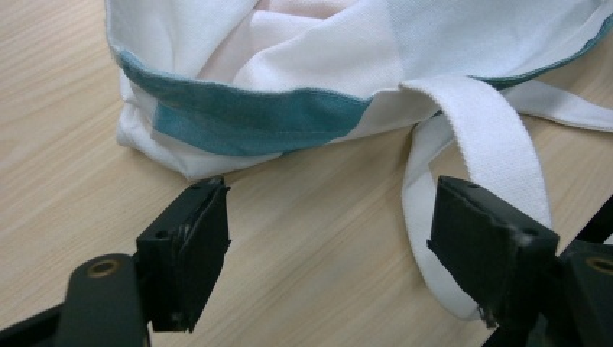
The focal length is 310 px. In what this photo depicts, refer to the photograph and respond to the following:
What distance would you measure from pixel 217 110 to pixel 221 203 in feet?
0.135

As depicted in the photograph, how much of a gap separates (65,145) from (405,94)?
189mm

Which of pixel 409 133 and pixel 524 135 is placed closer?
pixel 524 135

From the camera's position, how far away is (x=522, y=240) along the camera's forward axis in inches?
2.49

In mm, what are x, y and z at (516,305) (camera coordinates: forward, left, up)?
(68, -46, -29)

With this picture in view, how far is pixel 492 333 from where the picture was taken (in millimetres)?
148

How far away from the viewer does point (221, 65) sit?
0.549 feet

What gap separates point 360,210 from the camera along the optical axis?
0.556ft

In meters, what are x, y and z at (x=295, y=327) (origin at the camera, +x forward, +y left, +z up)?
(0.147, 0.005, -0.072)

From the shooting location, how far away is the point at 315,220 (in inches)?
6.58

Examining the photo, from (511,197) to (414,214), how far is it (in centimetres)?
7.1

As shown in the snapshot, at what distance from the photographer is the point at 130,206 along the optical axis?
0.552 feet

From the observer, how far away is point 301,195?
0.564 ft

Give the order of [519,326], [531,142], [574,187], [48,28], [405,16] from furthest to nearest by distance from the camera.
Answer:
[48,28]
[574,187]
[405,16]
[531,142]
[519,326]

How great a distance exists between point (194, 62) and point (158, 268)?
0.120 m

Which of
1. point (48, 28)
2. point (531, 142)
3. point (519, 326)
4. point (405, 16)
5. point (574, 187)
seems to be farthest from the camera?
point (48, 28)

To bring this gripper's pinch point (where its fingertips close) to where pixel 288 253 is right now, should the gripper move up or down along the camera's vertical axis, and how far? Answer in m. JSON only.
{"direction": "down", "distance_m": 0.033}

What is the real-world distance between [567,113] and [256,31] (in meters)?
0.191

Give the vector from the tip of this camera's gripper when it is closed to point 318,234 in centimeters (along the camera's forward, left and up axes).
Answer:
(5.1, 0.3, -2.5)

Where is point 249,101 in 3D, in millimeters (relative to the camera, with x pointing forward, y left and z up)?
(113, 21, 26)

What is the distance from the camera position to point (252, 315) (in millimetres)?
149

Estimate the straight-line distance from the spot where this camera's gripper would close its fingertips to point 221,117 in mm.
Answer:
54

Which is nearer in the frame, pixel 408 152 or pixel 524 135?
pixel 524 135

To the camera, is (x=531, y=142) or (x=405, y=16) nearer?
(x=531, y=142)

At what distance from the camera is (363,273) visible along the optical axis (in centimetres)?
15.7

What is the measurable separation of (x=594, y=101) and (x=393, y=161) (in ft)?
0.453

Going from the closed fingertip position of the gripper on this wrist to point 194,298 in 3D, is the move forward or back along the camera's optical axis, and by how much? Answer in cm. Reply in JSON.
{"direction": "back", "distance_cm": 3.9}
